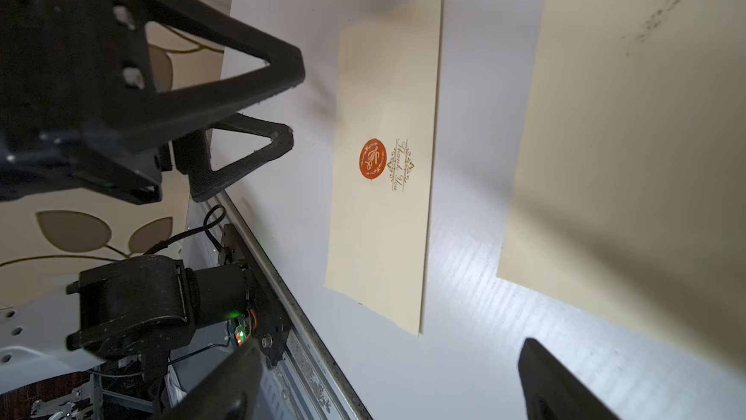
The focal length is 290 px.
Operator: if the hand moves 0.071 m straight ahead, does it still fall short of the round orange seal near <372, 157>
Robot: Yes.
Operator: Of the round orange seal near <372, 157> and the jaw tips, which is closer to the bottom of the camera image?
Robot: The jaw tips.
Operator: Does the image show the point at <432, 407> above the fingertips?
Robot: No.
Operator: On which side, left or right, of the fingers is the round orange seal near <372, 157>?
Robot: Left.
